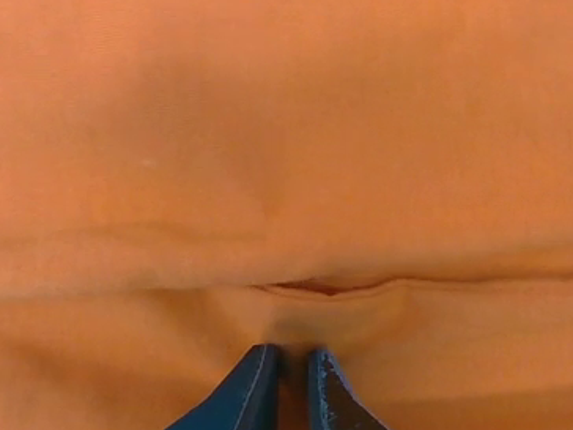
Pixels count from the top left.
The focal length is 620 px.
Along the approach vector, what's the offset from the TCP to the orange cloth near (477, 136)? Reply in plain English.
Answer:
0.030m forward.
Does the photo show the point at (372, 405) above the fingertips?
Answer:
No.
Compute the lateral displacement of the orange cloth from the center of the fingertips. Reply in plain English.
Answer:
Close to 0.042m to the right.
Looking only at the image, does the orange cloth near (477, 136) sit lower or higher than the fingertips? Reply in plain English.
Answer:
The orange cloth near (477, 136) is higher in the image.
